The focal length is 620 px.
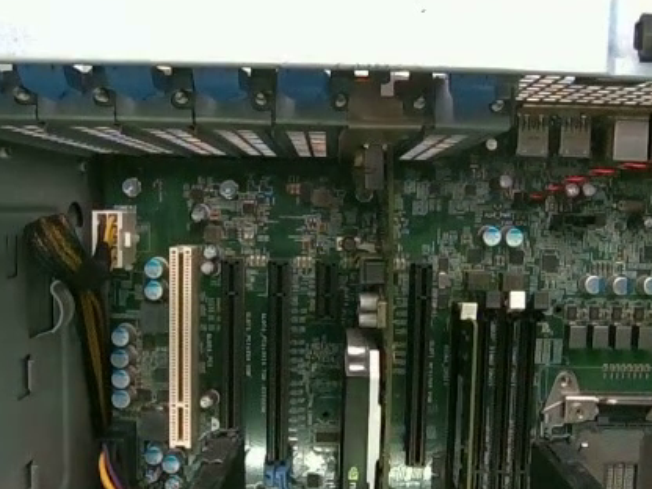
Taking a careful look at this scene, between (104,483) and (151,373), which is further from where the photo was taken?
(151,373)

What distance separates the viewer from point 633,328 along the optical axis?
0.267 m

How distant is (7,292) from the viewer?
0.670ft

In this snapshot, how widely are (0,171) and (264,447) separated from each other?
0.514 feet

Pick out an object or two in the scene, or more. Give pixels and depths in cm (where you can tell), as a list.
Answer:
- CPU socket [624, 445]: 27.3 cm
- gpu [361, 455]

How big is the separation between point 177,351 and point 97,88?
13.3 centimetres

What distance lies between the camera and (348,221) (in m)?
0.271

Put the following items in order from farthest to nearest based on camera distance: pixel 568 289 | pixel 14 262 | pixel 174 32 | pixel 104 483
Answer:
pixel 568 289 > pixel 104 483 > pixel 14 262 > pixel 174 32

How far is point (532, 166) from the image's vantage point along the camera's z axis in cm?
26.7

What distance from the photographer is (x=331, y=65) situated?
11.9cm

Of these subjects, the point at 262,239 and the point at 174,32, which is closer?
the point at 174,32

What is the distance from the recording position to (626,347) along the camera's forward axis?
265 millimetres

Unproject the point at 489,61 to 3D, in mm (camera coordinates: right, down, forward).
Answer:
(32, -35, 118)

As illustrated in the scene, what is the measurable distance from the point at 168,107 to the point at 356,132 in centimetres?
5.0

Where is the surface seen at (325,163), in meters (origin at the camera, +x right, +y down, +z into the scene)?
(0.000, -0.035, 0.270)

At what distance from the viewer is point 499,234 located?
26.3cm

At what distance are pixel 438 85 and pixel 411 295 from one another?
4.91 inches

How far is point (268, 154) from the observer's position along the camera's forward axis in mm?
249
